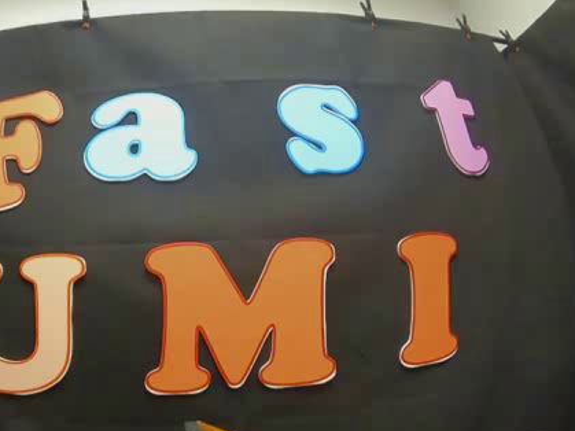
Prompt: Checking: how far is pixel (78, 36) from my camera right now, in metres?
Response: 0.892 m.

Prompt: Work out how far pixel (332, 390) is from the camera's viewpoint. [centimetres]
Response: 79.1 cm.

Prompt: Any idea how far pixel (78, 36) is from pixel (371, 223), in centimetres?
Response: 81.3 cm.

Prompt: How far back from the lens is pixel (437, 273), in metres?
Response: 0.892 m.

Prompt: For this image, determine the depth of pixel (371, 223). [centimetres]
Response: 89.2 cm.

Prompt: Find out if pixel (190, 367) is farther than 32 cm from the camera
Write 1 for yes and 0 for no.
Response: 1

